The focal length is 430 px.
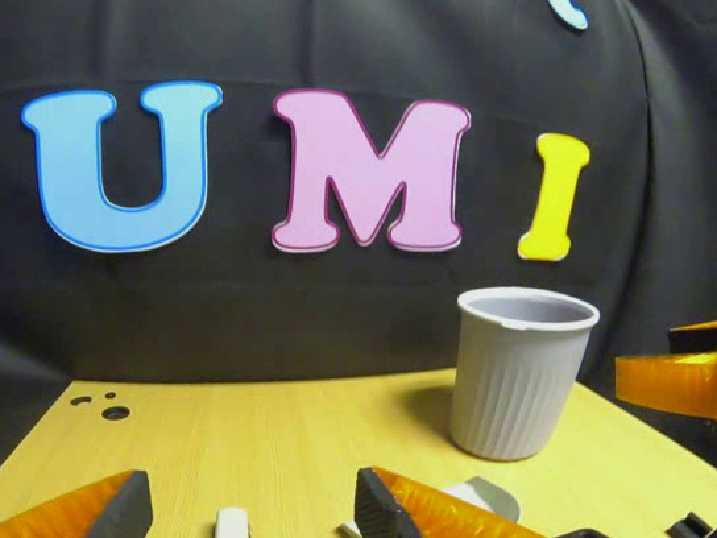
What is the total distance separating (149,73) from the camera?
0.455 metres

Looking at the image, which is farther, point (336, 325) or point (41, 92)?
point (336, 325)

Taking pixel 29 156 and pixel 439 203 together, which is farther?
pixel 439 203

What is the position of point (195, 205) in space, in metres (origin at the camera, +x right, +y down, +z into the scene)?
(-0.215, -0.100, 0.529)

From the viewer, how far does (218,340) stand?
62.5 centimetres

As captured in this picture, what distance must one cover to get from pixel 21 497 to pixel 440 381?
0.686 meters

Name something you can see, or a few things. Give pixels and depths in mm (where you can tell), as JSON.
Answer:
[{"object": "counter", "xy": [243, 437], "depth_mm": 521}, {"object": "white dustpan", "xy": [487, 496]}, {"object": "ribbed grey bin", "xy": [518, 371], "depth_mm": 447}, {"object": "wooden desk", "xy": [191, 437], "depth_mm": 502}]

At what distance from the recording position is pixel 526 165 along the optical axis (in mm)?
661

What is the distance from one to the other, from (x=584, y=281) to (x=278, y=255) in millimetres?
595

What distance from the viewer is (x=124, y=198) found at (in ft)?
1.635

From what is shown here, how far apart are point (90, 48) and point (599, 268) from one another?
95.9 cm

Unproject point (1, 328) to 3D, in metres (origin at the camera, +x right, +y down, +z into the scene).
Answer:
(-0.577, 0.111, 0.504)

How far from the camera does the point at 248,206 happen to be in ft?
1.866

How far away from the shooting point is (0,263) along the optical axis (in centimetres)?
47.4

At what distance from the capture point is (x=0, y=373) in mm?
507

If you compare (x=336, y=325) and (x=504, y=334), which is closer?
(x=504, y=334)

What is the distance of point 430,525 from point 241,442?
487 millimetres

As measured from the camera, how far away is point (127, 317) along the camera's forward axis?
57.0 centimetres
